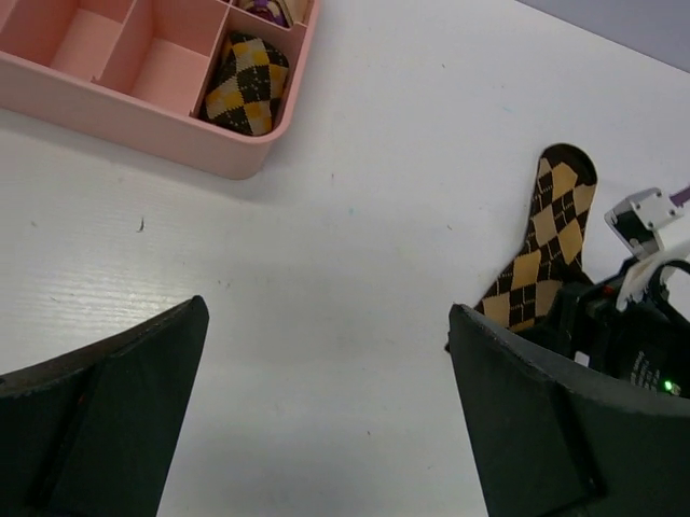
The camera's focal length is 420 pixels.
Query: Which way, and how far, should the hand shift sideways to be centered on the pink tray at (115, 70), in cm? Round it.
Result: left 16
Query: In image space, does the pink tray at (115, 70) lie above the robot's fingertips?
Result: yes
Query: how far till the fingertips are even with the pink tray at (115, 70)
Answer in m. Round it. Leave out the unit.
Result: 0.22
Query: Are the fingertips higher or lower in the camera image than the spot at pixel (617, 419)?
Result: higher
